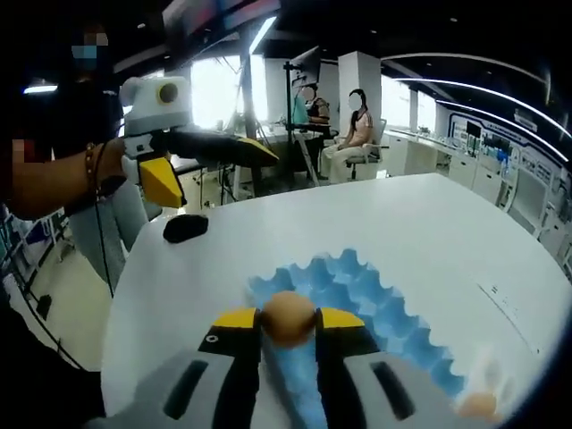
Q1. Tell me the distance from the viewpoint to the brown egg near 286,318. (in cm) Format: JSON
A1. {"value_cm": 9.9}

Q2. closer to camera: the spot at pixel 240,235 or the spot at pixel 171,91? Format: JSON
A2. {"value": "spot at pixel 171,91"}

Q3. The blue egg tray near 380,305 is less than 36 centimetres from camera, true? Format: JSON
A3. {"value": true}

